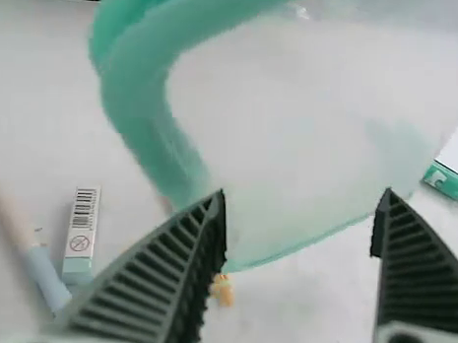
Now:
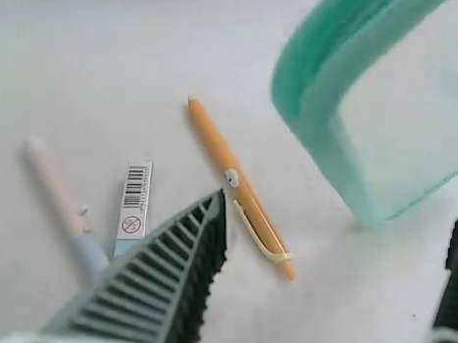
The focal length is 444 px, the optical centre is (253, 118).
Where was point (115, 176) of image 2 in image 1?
[62, 199]
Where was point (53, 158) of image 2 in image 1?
[4, 177]
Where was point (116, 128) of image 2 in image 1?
[71, 154]
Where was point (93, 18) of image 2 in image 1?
[59, 53]
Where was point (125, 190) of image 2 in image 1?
[73, 211]
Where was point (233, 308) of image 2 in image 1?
hidden
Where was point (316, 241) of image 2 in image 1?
[256, 271]
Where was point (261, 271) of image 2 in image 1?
hidden
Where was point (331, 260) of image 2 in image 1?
[268, 289]
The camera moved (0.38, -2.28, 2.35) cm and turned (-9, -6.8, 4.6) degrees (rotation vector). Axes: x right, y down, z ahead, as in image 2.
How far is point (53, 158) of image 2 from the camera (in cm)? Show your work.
In image 1: (4, 177)
Lens distortion: small
Without the rotation = (4, 177) rotated by (9, 6.8, -4.6) degrees = (74, 122)
Shift in y = 122 − 158 = -36 px
Pixels from centre = 122 − 118 = 4 px
Depth = (focal length × move down − pixels from centre × move ahead) / shift = (444 × (-2.28) − 4 × 2.35) / (-36) = (-1012.32 − 9.4) / (-36) = -1021.72 / (-36) = 28.4 cm
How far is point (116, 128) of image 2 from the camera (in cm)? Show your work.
In image 1: (71, 154)
Lens distortion: small
Without the rotation = (71, 154) rotated by (9, 6.8, -4.6) degrees = (131, 96)
Shift in y = 96 − 128 = -32 px
Pixels from centre = 96 − 118 = -22 px
Depth = (focal length × move down − pixels from centre × move ahead) / shift = (444 × (-2.28) − (-22) × 2.35) / (-32) = (-1012.32 − (-51.7)) / (-32) = -960.62 / (-32) = 30.0 cm
